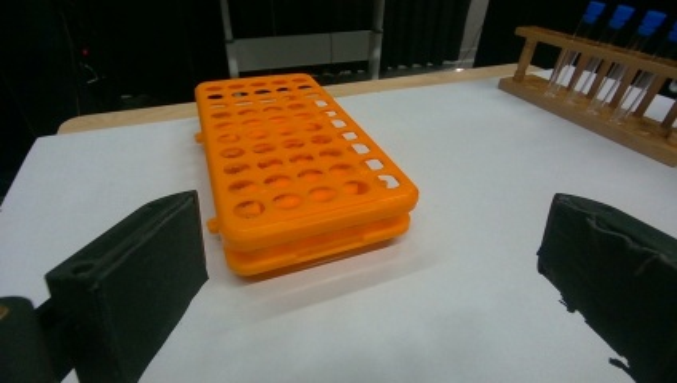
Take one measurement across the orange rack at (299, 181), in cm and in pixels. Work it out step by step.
Actual size ≈ 12.5 cm
Edges: (211, 181), (393, 162)
Size in the image = √((393 - 211)² + (181 - 162)²) = 183 px
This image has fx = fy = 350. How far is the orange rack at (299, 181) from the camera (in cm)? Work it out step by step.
Distance = focal length × actual size / size in the image = 350 × 12.5 / 183 = 23.9 cm
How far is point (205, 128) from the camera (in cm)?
28.2
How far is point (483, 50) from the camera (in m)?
1.485
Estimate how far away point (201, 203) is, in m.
0.281
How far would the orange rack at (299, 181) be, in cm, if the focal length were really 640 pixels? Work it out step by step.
Distance = focal length × actual size / size in the image = 640 × 12.5 / 183 = 43.7 cm
